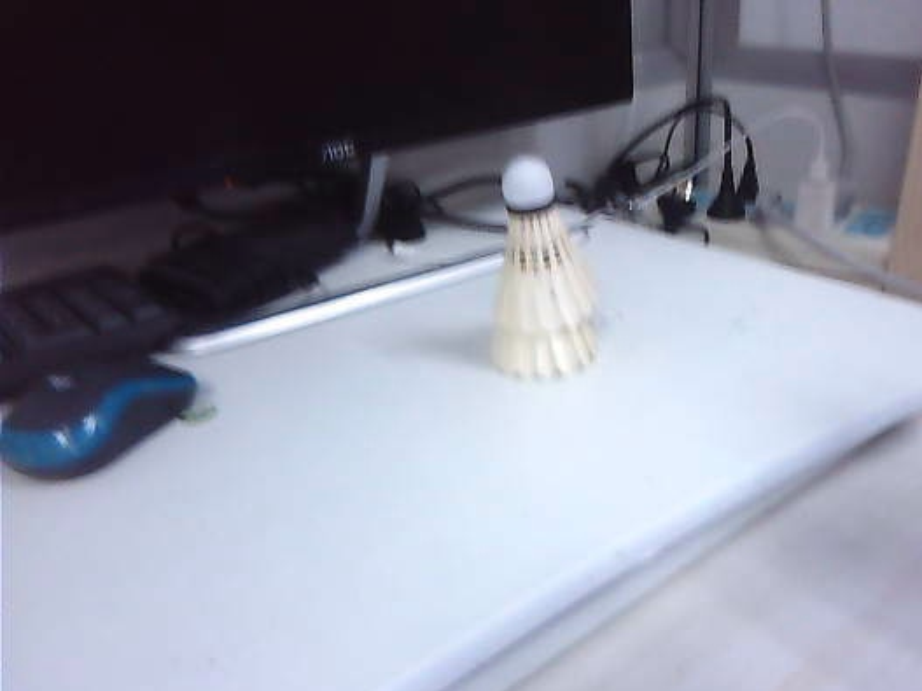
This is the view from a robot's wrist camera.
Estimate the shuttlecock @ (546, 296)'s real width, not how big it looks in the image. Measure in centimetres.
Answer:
around 4 cm
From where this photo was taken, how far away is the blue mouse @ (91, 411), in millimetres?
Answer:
around 363 mm
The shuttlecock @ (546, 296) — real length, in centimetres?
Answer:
around 11 cm
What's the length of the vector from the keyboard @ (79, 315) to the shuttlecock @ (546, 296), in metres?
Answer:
around 0.28 m
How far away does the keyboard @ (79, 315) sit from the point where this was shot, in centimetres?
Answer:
around 46 cm
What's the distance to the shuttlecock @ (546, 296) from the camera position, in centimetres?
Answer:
around 42 cm
